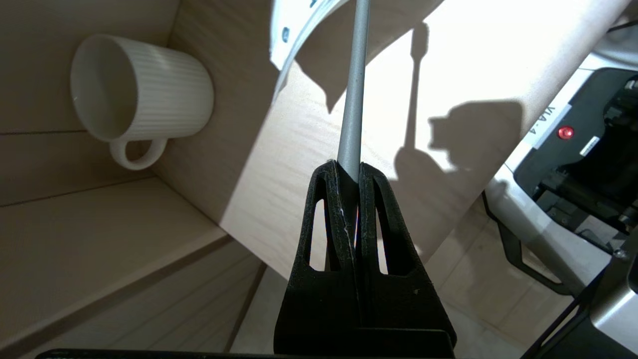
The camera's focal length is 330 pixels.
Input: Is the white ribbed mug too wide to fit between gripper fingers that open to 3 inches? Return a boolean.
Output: True
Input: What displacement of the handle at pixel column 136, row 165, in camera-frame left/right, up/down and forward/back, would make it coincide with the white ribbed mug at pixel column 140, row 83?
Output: Right 1.7 inches, up 2.5 inches and back 2.7 inches
